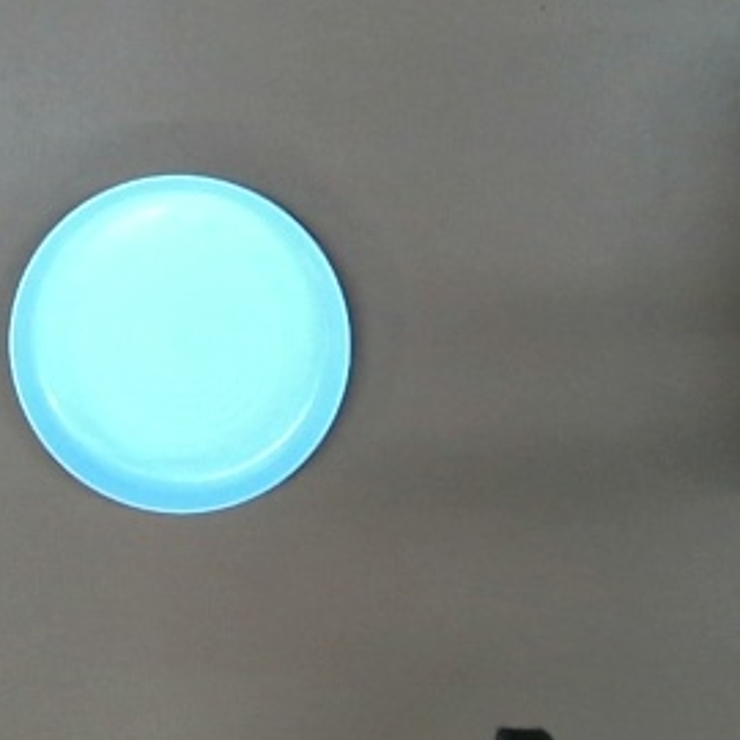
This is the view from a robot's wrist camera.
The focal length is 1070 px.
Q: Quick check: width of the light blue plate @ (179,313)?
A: 18.6 cm
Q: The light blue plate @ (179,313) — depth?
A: 58.9 cm
